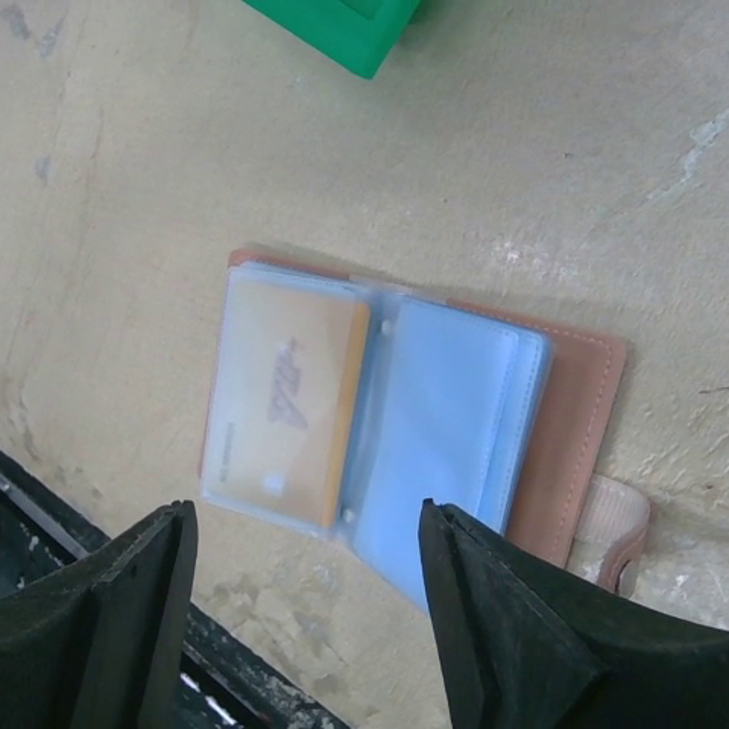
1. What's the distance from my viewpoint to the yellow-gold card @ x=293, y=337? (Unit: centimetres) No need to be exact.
24 cm.
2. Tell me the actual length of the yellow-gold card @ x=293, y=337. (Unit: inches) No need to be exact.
About 3 in, I think.
